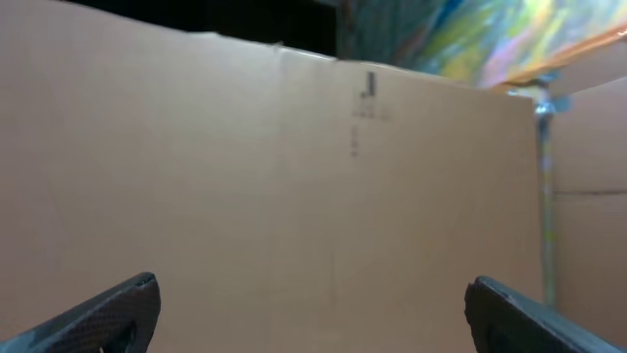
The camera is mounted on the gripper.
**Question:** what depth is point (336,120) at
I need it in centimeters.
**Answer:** Roughly 75.0 cm.

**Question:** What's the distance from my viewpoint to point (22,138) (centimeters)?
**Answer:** Depth: 54.1 cm.

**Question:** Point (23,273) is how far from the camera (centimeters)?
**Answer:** Roughly 52.0 cm from the viewpoint.

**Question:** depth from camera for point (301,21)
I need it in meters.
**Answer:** Point (301,21) sits about 2.742 m away.

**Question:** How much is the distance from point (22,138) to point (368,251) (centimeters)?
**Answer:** It comes to 70.2 cm.

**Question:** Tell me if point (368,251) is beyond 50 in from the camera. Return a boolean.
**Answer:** false

